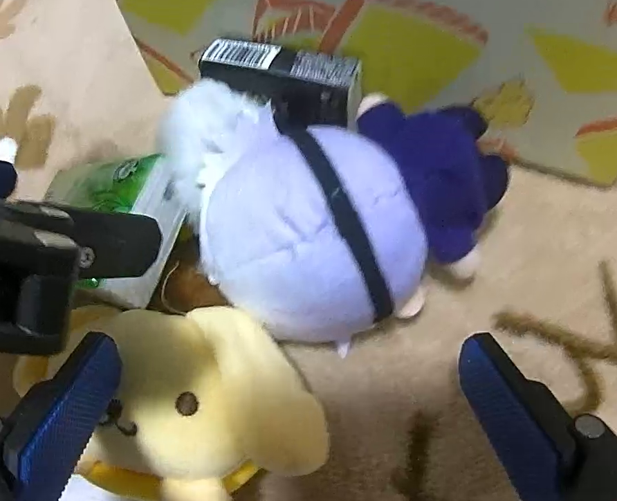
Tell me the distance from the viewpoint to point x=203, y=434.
10.2 centimeters
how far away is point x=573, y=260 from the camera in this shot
15.0 centimeters
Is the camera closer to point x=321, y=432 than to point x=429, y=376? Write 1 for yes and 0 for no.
1
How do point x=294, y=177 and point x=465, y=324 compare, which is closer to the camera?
point x=294, y=177
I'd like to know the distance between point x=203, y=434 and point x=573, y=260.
14.9 centimeters
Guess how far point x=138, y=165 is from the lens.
14.0 centimeters
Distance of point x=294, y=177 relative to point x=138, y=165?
6.2 centimeters
